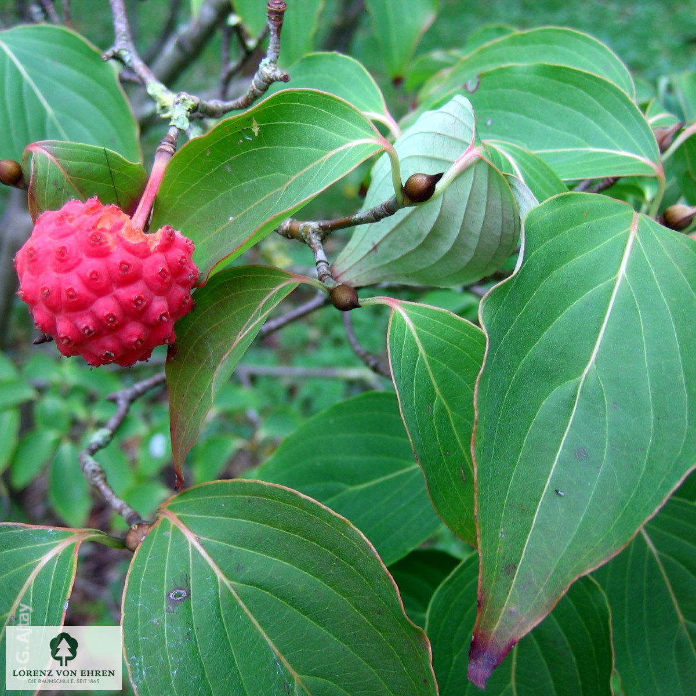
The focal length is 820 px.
Who's closer to the camera, the red kousa dogwood fruit at (105, 282) or the brown twig at (107, 438)?
a. the brown twig b. the red kousa dogwood fruit
-> b
What's the red kousa dogwood fruit at (105, 282)'s width?
a. 0.9 inches b. 0.5 inches c. 0.3 inches d. 1.7 inches
-> a
